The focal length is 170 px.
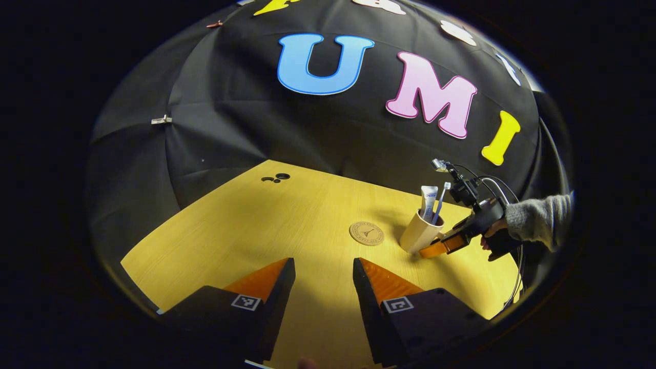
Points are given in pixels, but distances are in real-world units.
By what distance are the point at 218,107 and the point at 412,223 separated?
784mm

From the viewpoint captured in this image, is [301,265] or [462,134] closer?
[301,265]

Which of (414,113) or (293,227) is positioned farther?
(414,113)

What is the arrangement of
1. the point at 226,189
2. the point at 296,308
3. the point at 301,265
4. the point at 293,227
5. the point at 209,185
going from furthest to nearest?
the point at 209,185
the point at 226,189
the point at 293,227
the point at 301,265
the point at 296,308

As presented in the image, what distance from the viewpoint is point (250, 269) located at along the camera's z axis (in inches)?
8.51

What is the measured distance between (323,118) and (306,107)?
7.5cm

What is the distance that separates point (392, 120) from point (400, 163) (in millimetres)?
191

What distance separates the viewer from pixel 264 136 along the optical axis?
0.603 metres

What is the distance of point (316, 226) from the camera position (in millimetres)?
368

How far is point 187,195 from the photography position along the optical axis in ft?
1.701

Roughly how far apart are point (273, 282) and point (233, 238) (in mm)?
223

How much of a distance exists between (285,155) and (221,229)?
18.23 inches

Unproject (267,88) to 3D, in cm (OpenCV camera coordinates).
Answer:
(-22.2, -41.4, 46.9)

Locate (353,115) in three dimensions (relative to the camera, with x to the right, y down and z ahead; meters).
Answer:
(0.090, -0.285, 0.511)

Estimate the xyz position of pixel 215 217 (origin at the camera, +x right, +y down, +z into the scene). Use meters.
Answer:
(-0.252, 0.075, 0.301)

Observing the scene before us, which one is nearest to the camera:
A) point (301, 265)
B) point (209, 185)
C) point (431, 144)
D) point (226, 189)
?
point (301, 265)

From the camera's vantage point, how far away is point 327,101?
489mm

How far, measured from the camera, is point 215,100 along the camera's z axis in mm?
444

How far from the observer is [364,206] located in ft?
1.631

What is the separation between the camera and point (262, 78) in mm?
439

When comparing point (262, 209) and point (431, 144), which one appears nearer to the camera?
point (262, 209)

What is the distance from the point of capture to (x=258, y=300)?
0.222 ft

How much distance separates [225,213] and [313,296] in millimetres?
276
